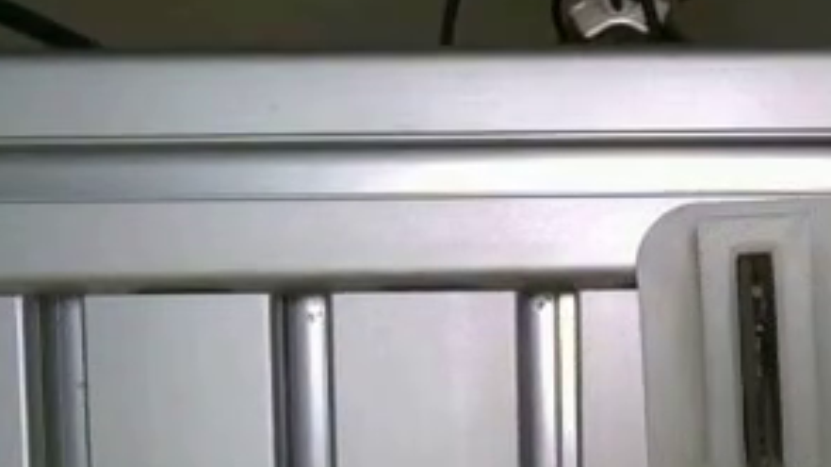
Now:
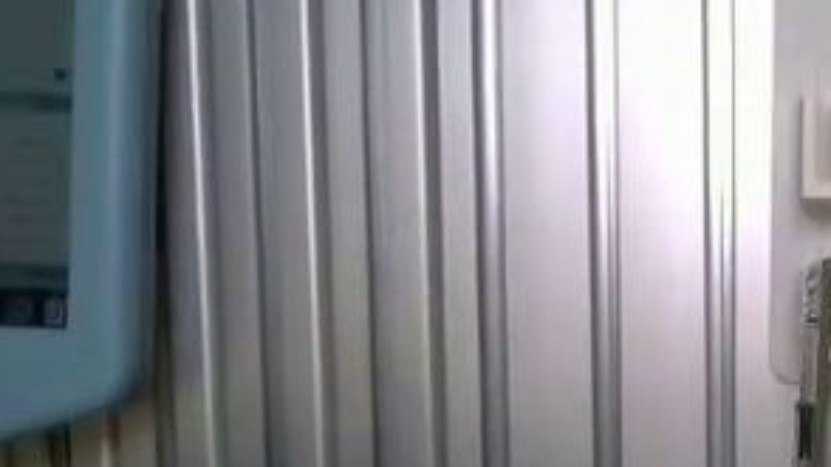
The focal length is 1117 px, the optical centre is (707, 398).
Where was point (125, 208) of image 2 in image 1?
out of view
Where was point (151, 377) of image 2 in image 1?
out of view
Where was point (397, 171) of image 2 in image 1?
out of view
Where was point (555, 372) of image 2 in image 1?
out of view
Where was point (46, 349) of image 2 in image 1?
out of view
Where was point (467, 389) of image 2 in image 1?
out of view
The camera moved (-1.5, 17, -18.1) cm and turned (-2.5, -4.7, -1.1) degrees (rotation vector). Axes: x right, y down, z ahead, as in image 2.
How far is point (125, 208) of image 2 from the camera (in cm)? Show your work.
Match in image 1: out of view, so can't triangulate
Depth by eye ≈ 35.7 cm
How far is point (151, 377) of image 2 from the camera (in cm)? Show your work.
Match in image 1: out of view, so can't triangulate
Depth by eye ≈ 39.0 cm
